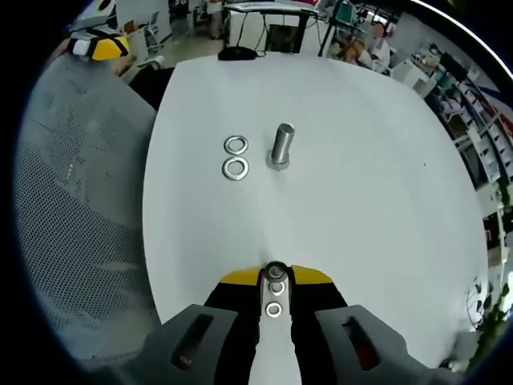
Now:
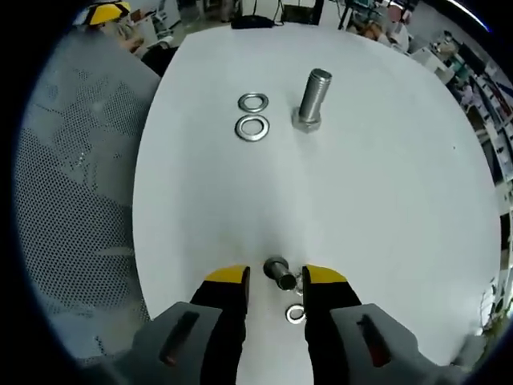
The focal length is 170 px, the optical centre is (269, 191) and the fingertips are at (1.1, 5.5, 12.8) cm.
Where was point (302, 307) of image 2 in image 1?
[278, 304]
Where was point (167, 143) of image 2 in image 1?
[167, 180]
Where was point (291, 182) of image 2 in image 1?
[266, 212]
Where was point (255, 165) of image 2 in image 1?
[238, 200]
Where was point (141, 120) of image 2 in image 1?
[140, 153]
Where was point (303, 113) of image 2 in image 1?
[274, 156]
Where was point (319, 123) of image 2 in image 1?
[288, 163]
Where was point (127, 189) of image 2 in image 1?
[127, 212]
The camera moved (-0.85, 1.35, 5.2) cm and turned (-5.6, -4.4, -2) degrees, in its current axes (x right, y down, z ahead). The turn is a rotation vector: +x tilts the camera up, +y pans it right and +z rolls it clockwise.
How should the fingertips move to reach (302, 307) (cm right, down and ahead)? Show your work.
Same point in image 1: (278, 304)
Lens distortion: too large to triangulate
Estimated depth ≈ 11.6 cm
Right of the camera ≈ 2.7 cm
Down from the camera ≈ 9.7 cm
From the fingertips = (right, down, depth) - fingertips = (2.7, 9.7, 11.6) - (1.1, 5.5, 12.8) = (1.6, 4.2, -1.2) cm
If I closed now, would that point be between the fingertips? no
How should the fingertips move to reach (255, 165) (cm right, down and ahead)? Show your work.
Same point in image 1: (238, 200)
Lens distortion: small
With the camera's turn undone = (238, 200) rotated by (5.6, 4.4, 2) degrees = (251, 183)
Parallax in y = 183 - 165 = 18 px
Pixels from centre = 183 - 191 = -8 px
Depth = (focal length × move down - pixels from centre × move ahead) / parallax = (170 × 1.35 - (-8) × 5.2) / 18 = (229.5 - (-41.6)) / 18 = 271.1 / 18 = 15.1 cm
Right of the camera = (x - centre x) × depth / focal length = (255 - 269) × 15.1 / 170 = -1.2 cm
Down from the camera = (y - centre y) × depth / focal length = (165 - 191) × 15.1 / 170 = -2.3 cm
From the fingertips = (right, down, depth) - fingertips = (-1.2, -2.3, 15.1) - (1.1, 5.5, 12.8) = (-2.3, -7.8, 2.3) cm
If I closed now, would that point be between the fingertips? no
